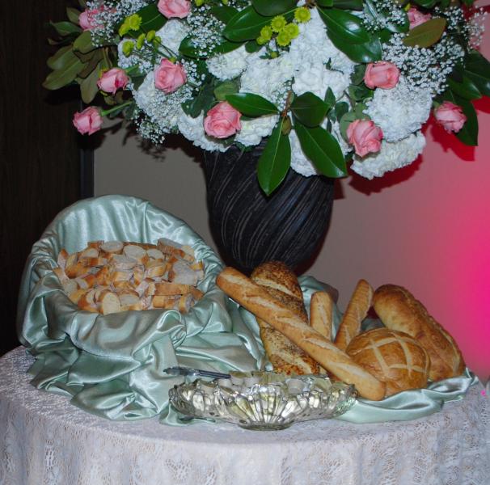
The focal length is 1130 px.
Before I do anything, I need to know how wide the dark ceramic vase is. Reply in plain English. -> In reality, the dark ceramic vase is 0.29 meters wide.
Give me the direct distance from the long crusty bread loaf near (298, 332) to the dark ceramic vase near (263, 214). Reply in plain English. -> Going straight from the long crusty bread loaf near (298, 332) to the dark ceramic vase near (263, 214) covers 0.35 meters.
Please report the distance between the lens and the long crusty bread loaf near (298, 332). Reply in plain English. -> Seen from the camera, the long crusty bread loaf near (298, 332) lies at a depth of 2.29 meters.
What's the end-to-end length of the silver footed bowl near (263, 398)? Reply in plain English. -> The span of the silver footed bowl near (263, 398) along its longest direction is 0.34 meters.
